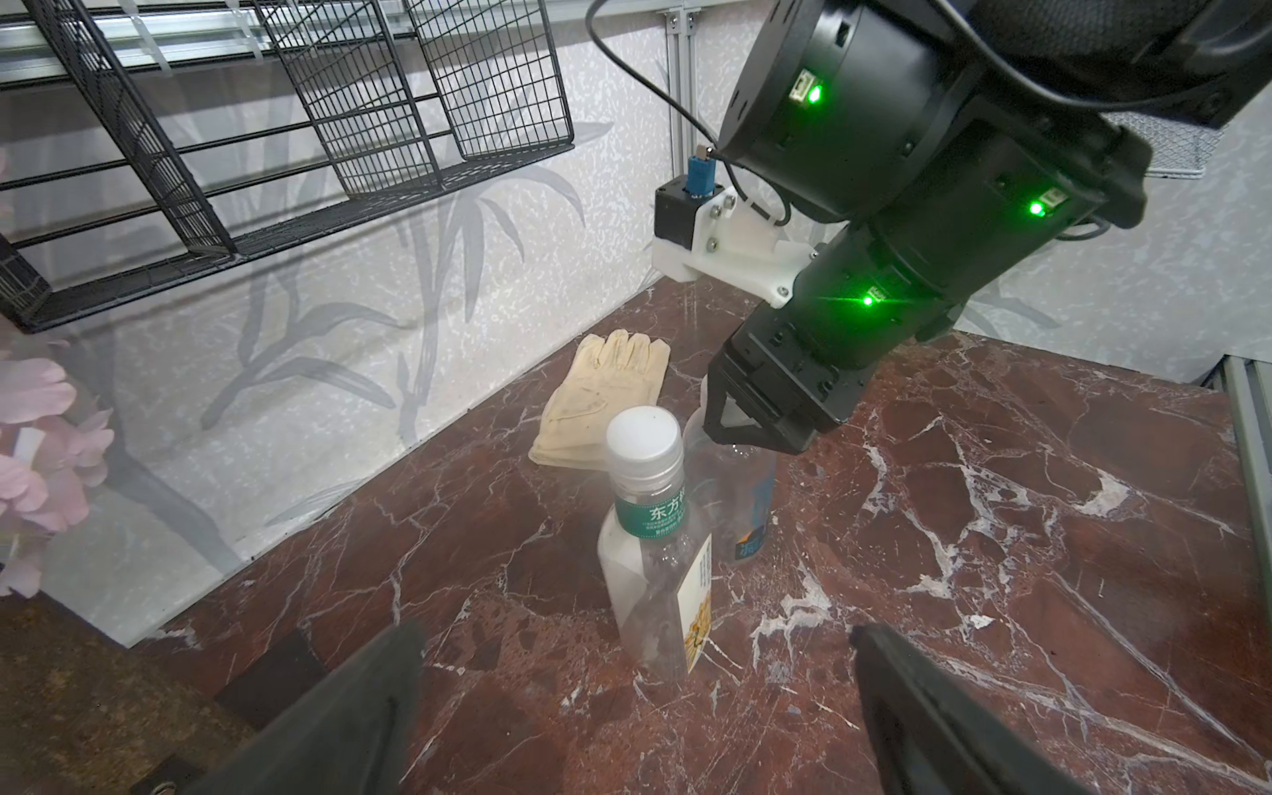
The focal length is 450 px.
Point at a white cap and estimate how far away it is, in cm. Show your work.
Pixel: (642, 434)
Endpoints: (644, 406), (644, 491)
Apparent size = 491 - 406 = 85 px
Real size ≈ 4.2 cm
Depth = focal length × real size / apparent size = 450 × 4.2 / 85 = 22.2 cm
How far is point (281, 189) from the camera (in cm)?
39.5
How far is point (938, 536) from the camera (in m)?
0.387
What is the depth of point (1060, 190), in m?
0.139
